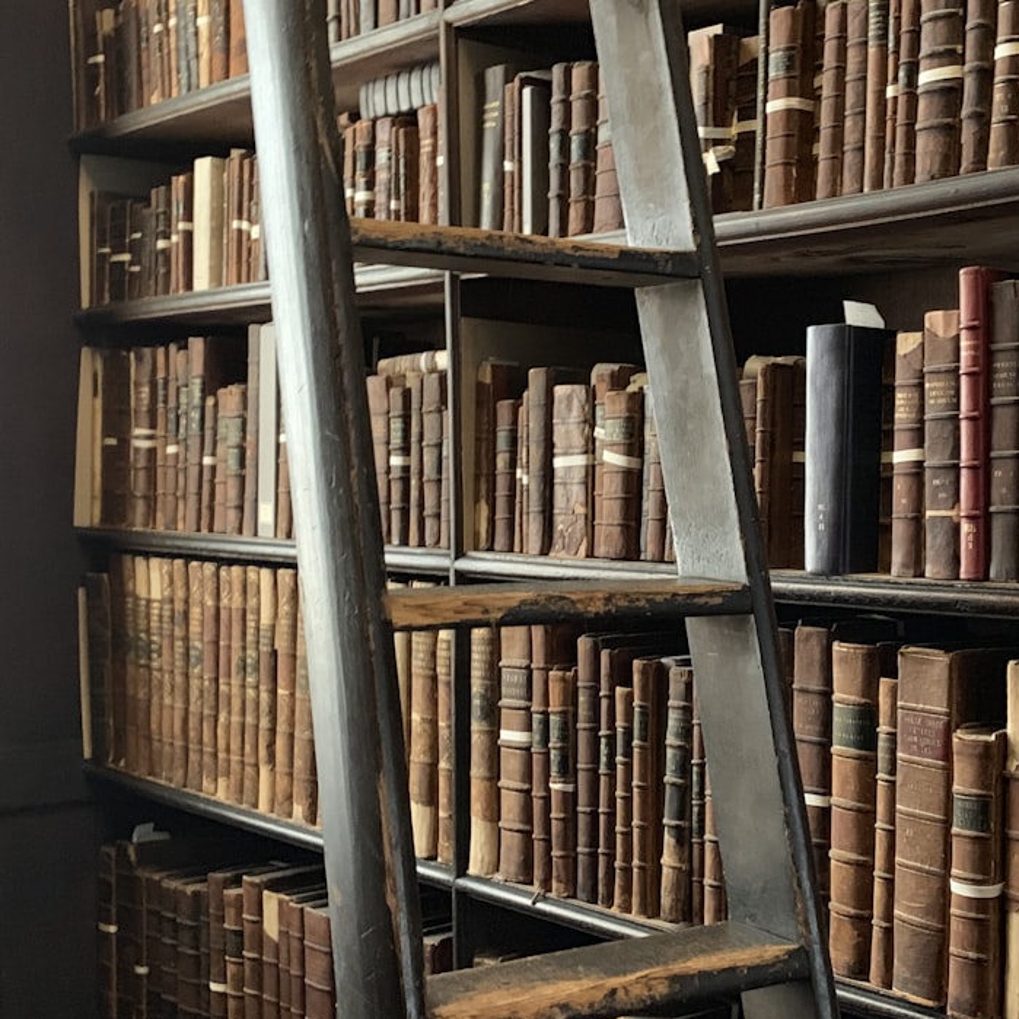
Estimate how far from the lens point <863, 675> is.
2.55 m.
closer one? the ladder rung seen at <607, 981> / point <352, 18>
The ladder rung seen at <607, 981>.
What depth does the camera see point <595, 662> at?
2.85 m.
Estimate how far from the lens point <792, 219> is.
2.60 m.
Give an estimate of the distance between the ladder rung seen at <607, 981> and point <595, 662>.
0.88 m.
